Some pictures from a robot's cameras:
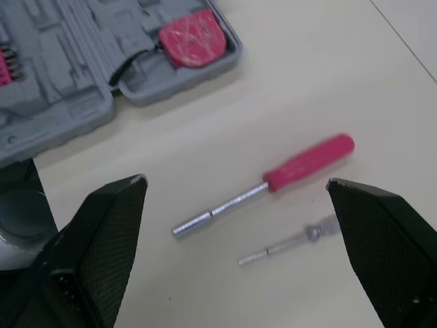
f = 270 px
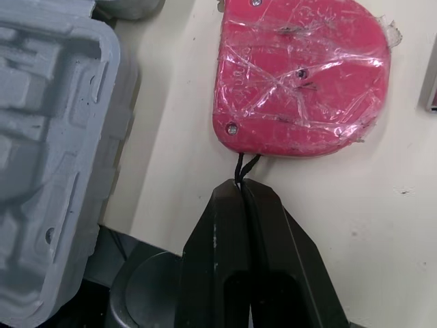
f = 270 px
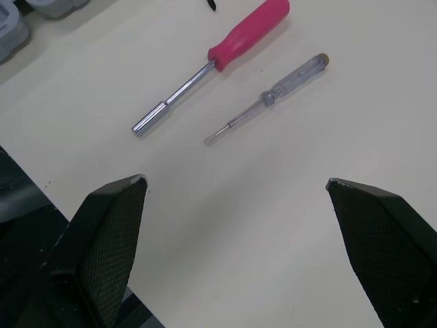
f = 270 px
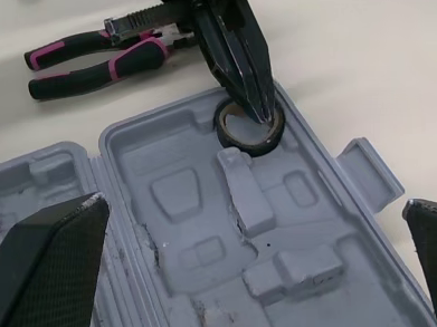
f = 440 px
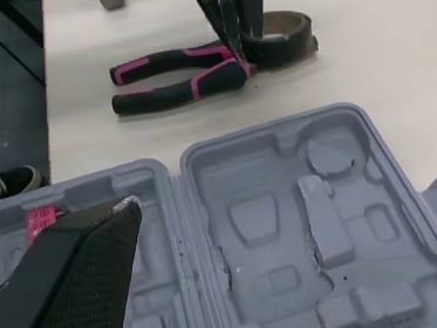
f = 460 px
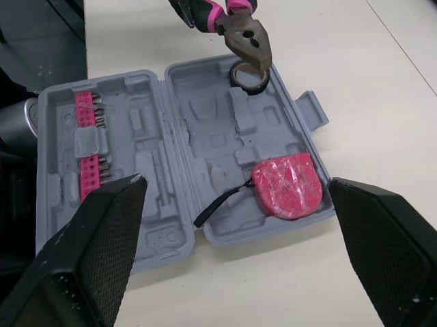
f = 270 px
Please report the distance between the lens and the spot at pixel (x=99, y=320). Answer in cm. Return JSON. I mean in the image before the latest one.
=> {"estimate_cm": 7.7}
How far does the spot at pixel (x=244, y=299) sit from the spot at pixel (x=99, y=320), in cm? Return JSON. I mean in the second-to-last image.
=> {"estimate_cm": 16.6}
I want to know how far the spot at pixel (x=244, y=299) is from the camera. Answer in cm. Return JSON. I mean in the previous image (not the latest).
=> {"estimate_cm": 23.4}
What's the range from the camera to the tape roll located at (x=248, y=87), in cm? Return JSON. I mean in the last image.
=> {"estimate_cm": 28.2}
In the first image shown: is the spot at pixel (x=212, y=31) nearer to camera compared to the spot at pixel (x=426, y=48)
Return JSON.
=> {"estimate": true}
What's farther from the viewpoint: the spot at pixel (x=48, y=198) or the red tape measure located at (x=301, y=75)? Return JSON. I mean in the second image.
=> {"estimate": "spot at pixel (x=48, y=198)"}
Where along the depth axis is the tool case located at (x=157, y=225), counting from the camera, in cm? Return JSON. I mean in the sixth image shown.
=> {"estimate_cm": 22.7}
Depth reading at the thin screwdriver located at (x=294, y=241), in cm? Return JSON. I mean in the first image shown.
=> {"estimate_cm": 22.6}
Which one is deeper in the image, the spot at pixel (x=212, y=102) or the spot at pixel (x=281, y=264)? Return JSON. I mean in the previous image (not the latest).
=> {"estimate": "spot at pixel (x=212, y=102)"}
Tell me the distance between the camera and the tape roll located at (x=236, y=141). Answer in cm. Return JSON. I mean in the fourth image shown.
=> {"estimate_cm": 26.3}
